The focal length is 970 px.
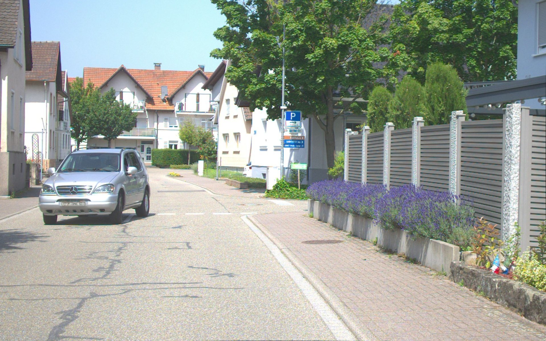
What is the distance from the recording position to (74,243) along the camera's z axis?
57.8 ft

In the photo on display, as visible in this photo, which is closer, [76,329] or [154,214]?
[76,329]

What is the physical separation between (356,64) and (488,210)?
24.9 m

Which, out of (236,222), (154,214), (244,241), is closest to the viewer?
(244,241)

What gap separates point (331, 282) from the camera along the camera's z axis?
39.4 ft

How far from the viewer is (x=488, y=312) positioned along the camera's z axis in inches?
371

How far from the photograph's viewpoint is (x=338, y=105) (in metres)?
38.7

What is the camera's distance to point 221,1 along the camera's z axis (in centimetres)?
3914

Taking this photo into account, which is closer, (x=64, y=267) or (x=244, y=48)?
(x=64, y=267)

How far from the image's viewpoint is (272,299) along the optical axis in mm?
10702

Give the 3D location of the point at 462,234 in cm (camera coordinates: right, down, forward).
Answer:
(244, 86, 1243)

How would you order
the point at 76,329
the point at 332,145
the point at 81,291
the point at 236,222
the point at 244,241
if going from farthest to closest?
the point at 332,145
the point at 236,222
the point at 244,241
the point at 81,291
the point at 76,329

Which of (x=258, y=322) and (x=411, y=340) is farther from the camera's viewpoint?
(x=258, y=322)

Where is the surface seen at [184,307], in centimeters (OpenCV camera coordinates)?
(-91, 146, 1019)

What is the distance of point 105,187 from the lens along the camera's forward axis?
71.4ft

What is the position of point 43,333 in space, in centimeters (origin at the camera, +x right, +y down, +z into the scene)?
(-204, 148, 871)

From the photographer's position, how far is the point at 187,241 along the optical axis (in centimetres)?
1783

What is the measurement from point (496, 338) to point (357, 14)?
28.1 metres

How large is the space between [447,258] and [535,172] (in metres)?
1.55

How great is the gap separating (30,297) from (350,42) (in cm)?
2495

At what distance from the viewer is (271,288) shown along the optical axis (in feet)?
38.5

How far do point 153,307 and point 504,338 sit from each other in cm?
367

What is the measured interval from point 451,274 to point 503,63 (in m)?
27.0
